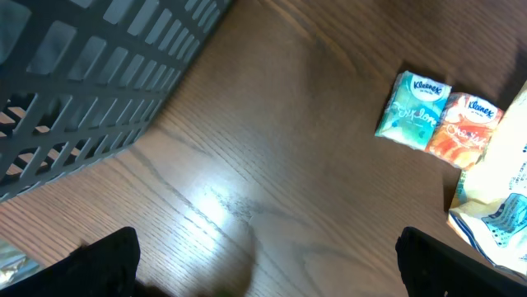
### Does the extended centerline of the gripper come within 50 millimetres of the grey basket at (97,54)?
No.

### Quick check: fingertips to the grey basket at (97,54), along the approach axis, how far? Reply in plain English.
The approach-axis offset between the TCP and the grey basket at (97,54) is 90 millimetres.

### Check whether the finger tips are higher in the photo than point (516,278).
Yes.

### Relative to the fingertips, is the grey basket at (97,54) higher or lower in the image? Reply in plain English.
The grey basket at (97,54) is higher in the image.

